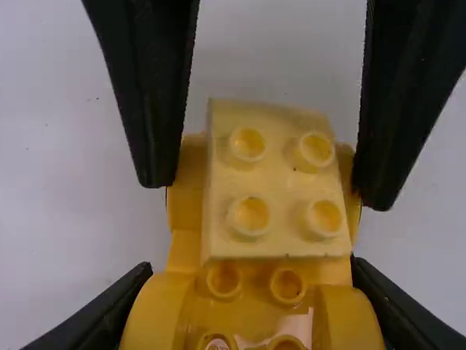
what's the side-to-side gap from the fingers to the light yellow block @ [275, 197]
Answer:
0.2 inches right
Guess how far the light yellow block @ [275, 197] is from the lens.
Answer:
2.9 inches
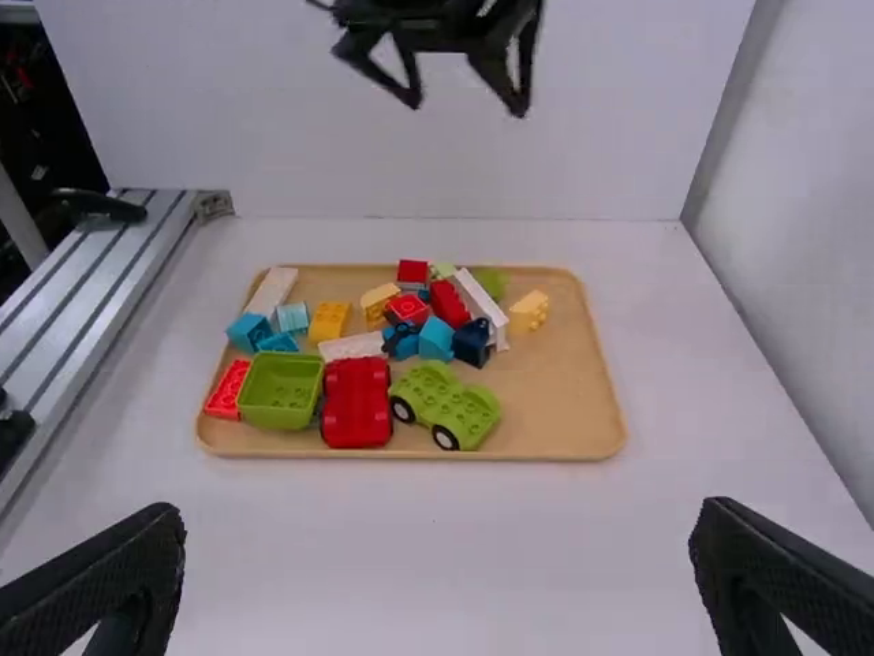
what's the side-to-side gap from the fingers to the green car @ [459, 413]
Answer:
0.6 inches right
Guess how far the green car @ [459, 413] is from the lens.
Answer:
18.3 inches
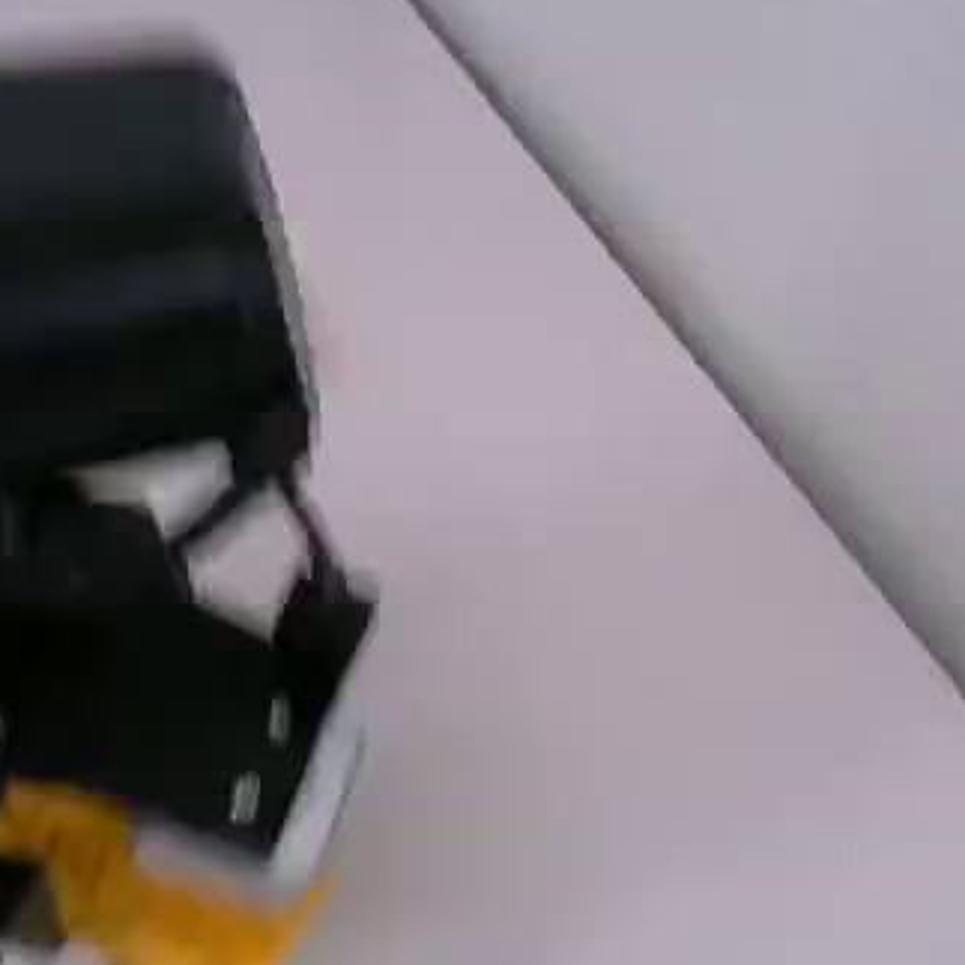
what's the side-to-side gap from the fingers to the yellow plastic block
Answer:
3.7 inches left
Guess how far the yellow plastic block is from the lens.
Answer:
12.1 inches
